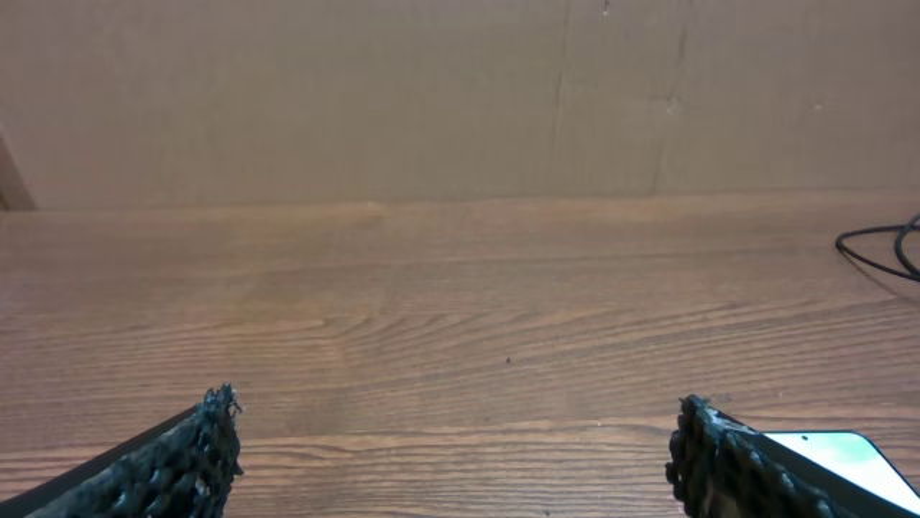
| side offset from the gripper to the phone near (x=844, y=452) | Right: 226 mm. |
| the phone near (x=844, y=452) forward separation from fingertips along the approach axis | 125 mm. |
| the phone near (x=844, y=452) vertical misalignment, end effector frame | Down: 150 mm. |
